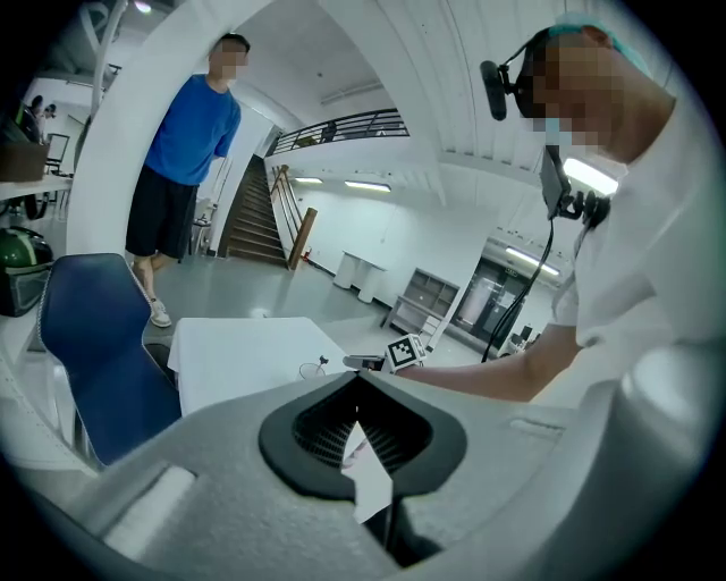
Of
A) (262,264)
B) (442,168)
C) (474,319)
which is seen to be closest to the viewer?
(442,168)

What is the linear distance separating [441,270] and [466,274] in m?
0.449

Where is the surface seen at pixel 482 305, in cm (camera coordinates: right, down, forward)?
(331.3, 46.2, 415.1)

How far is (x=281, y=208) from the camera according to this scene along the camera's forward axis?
3.716 m

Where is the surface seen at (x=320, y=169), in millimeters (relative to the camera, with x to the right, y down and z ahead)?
(-1084, -3102, 3857)

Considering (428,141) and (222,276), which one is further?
(222,276)

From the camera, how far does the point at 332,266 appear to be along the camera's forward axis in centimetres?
419.0

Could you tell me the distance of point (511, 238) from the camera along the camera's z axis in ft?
9.188

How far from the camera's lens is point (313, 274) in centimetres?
368.5

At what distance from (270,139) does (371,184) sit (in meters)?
4.893

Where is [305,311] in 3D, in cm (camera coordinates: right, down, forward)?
(-66.8, 26.5, 195.8)

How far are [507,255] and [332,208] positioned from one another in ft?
15.012

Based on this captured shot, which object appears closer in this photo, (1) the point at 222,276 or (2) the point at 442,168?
(1) the point at 222,276

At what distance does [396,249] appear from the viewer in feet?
11.178

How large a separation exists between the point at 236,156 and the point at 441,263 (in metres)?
3.836

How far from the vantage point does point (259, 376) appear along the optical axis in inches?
17.93

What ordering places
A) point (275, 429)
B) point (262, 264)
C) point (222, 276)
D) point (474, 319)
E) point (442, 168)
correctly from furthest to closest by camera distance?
point (474, 319)
point (262, 264)
point (442, 168)
point (222, 276)
point (275, 429)

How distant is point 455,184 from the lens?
2365mm

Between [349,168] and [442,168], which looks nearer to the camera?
[442,168]

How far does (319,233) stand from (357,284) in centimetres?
196.0

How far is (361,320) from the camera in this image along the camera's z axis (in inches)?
98.56

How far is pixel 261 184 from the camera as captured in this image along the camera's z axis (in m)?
3.787

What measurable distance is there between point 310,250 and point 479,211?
4.121 m
